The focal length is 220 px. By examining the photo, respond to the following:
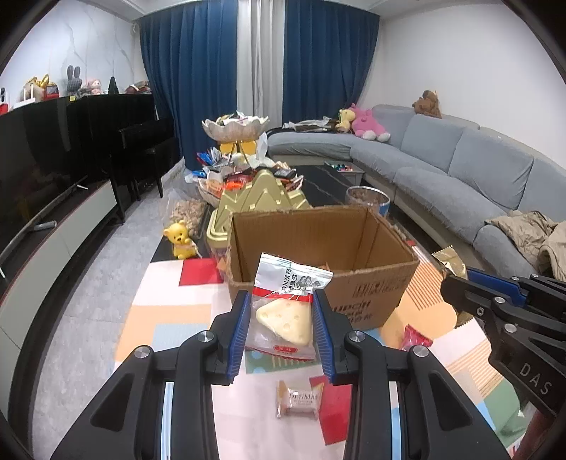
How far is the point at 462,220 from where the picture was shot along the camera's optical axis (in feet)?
2.376

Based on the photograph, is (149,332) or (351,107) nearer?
(149,332)

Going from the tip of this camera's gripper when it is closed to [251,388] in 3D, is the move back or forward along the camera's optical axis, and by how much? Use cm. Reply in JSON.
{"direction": "forward", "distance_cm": 11.4}

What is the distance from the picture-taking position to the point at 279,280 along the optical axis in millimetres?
123

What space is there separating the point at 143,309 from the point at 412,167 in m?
1.490

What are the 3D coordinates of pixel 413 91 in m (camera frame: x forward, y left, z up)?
(1.666, -1.491, 1.677)

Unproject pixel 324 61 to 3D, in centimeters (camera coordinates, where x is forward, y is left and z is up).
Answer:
(195.5, -53.9, 218.6)

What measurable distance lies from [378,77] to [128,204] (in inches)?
131.69

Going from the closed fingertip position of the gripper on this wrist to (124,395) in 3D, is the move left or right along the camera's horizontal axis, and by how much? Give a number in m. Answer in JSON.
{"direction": "left", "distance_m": 0.052}

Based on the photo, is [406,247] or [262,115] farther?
[262,115]

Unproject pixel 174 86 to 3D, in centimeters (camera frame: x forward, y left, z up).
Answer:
(183.3, 123.6, 179.5)

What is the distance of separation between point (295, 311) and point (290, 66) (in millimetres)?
2805

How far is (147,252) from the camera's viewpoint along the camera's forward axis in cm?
114.2

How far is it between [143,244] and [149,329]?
1.112 meters

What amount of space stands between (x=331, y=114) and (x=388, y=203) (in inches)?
99.95

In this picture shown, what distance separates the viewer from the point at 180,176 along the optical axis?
54.9 cm

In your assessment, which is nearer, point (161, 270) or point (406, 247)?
point (406, 247)

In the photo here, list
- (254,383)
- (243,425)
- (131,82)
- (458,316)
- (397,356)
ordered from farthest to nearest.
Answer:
(131,82)
(254,383)
(243,425)
(458,316)
(397,356)

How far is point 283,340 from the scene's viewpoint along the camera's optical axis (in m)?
0.110

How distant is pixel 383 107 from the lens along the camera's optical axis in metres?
2.164

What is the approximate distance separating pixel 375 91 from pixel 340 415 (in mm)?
3259

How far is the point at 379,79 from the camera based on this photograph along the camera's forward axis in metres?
2.110

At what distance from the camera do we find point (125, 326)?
0.306 m

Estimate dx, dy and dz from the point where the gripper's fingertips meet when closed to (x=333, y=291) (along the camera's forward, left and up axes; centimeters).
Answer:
(9.8, -5.8, -2.1)

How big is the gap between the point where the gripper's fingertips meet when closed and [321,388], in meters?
0.188

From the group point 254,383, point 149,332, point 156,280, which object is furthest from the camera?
point 156,280

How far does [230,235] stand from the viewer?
27.3 centimetres
